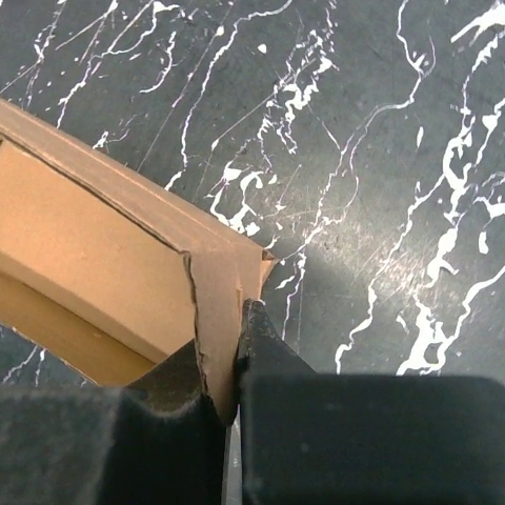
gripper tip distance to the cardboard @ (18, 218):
0.18 m
